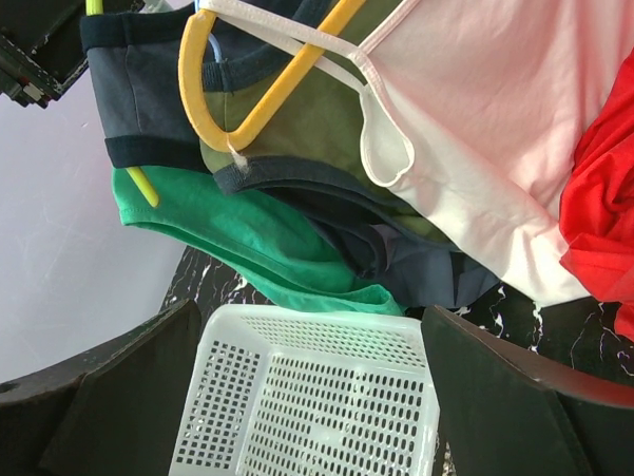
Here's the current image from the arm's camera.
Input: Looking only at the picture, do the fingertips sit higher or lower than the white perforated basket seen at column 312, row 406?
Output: higher
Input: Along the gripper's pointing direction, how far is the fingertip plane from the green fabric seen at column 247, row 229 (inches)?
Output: 6.3 inches
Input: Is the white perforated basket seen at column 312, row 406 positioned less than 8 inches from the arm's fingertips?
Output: no
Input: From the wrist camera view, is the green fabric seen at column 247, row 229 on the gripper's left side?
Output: yes
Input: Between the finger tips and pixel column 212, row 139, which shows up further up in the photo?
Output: pixel column 212, row 139
